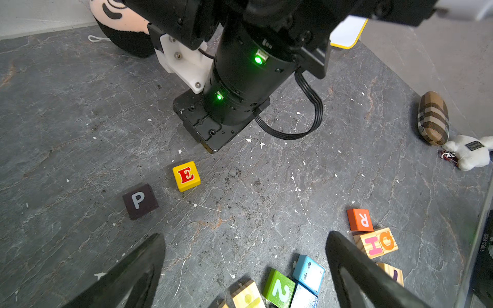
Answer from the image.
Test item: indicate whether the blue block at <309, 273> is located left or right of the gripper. right
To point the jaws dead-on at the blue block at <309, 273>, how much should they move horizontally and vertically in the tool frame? right: 78 millimeters / down: 139 millimeters
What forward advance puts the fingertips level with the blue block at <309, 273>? about 62 millimeters
